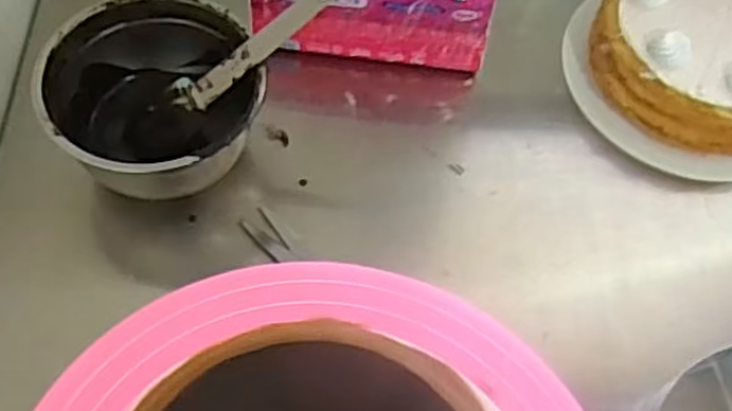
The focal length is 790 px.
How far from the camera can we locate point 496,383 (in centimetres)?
39.5

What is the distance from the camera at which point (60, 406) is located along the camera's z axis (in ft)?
1.21

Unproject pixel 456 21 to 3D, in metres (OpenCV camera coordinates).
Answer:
(0.069, -0.141, 0.627)

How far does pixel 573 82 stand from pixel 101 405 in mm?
473

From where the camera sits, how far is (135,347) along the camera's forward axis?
393 mm

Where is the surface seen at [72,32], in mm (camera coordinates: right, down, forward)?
(-210, -123, 558)

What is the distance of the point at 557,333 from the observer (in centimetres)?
55.5

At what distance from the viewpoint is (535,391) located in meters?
0.39

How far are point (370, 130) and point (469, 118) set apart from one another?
8.4cm

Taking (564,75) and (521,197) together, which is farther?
(564,75)

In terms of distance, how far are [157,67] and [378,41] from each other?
179 millimetres

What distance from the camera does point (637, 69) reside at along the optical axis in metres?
0.62

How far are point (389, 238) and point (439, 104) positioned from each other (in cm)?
13.6

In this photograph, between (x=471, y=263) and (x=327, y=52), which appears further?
(x=327, y=52)

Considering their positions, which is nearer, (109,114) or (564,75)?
(109,114)

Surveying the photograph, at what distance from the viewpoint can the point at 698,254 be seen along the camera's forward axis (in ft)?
1.96

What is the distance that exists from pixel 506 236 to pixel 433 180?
0.07 m

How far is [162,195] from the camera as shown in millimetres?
562

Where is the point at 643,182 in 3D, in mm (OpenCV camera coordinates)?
(215, -17, 633)

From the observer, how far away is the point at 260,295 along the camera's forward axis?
414 millimetres
